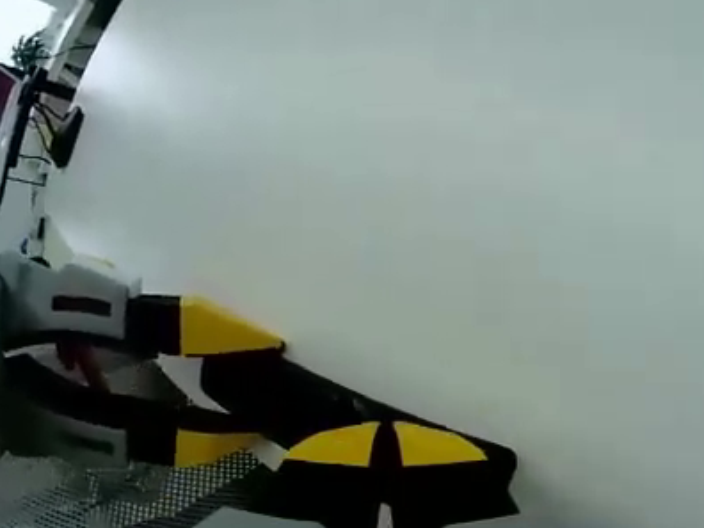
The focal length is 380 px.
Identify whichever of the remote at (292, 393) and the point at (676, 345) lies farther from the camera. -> remote at (292, 393)
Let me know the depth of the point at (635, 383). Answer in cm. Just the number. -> 9.4
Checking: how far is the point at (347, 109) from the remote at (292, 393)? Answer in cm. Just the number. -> 13.0
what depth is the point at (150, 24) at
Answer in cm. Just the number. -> 35.5
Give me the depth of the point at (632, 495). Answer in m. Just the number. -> 0.087
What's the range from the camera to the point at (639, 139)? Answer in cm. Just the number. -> 10.0
